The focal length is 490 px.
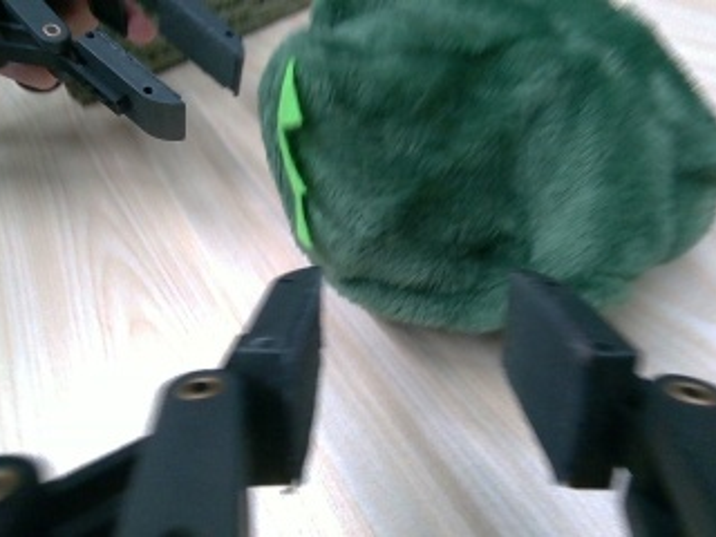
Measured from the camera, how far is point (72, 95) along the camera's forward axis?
316mm

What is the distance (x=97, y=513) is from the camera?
0.060 meters

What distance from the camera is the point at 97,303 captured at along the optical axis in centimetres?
21.1

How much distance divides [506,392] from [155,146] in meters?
0.231

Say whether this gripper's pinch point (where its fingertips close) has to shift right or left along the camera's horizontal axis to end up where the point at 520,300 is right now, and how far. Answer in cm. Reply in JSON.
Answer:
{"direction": "right", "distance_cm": 2.0}

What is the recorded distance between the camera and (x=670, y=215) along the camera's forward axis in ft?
0.432

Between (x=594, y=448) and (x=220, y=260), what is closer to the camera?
(x=594, y=448)

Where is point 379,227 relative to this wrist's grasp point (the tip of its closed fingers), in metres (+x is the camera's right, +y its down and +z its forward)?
(-0.005, -0.018, 0.019)

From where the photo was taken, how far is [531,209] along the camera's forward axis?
136 mm

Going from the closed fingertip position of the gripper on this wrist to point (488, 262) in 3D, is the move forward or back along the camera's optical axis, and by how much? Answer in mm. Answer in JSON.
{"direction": "forward", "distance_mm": 29}

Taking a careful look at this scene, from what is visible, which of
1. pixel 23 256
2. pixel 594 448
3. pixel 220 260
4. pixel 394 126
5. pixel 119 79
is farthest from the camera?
pixel 23 256

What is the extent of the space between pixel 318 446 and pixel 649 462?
0.110 meters

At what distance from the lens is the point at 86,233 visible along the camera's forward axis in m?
0.241

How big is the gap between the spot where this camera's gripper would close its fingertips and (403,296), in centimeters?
3.5

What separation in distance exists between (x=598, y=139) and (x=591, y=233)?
0.98 inches

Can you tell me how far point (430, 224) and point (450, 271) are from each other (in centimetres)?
1.6

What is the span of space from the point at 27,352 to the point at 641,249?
8.97 inches

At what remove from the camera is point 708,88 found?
8.81 inches

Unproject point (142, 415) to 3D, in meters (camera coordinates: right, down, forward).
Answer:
(-0.077, 0.052, 0.174)

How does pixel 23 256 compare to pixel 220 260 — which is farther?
pixel 23 256

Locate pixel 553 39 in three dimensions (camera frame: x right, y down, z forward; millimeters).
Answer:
(53, -62, 130)

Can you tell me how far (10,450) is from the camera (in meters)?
0.178

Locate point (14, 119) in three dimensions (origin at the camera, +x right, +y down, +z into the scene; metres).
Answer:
(-0.233, -0.101, 0.331)

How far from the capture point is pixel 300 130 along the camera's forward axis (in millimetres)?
131

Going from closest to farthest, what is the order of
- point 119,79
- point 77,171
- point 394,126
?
point 394,126 < point 119,79 < point 77,171

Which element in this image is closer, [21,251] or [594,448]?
[594,448]

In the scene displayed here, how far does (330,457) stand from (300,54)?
11.8cm
